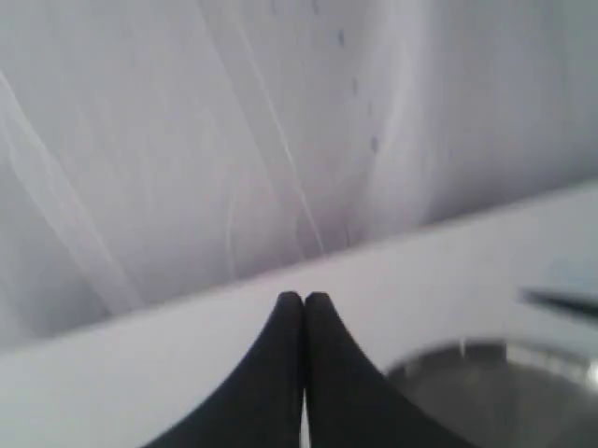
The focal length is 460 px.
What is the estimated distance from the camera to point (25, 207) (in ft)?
2.197

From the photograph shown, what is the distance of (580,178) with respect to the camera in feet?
2.430

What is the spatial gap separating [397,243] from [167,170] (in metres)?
0.378

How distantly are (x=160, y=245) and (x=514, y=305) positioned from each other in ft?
1.631

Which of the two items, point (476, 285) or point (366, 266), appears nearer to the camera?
point (476, 285)

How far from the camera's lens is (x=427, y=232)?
0.732 metres

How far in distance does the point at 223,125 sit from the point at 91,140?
183mm

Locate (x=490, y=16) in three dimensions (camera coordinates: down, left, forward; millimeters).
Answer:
(-253, -261, 628)

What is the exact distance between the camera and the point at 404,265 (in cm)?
69.0

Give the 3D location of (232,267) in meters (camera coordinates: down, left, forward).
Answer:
(0.103, 0.105, 0.737)

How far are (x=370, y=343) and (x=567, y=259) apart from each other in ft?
0.940

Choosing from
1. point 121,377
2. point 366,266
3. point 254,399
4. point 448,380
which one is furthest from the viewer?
point 366,266

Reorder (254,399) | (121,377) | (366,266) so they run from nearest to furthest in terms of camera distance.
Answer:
(254,399)
(121,377)
(366,266)

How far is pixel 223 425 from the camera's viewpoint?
0.209 feet

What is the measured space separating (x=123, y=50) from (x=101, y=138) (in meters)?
0.124

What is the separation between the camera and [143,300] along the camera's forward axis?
2.441 ft

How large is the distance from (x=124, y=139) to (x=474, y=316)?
50.9 cm

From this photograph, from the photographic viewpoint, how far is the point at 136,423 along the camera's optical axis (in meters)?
0.510

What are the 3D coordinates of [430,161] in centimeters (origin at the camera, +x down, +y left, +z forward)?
(-6.4, -20.2, 70.0)

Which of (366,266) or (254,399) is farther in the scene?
(366,266)

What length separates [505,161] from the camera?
0.713 meters

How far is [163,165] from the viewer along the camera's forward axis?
66.3 cm

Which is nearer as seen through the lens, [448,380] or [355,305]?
[448,380]
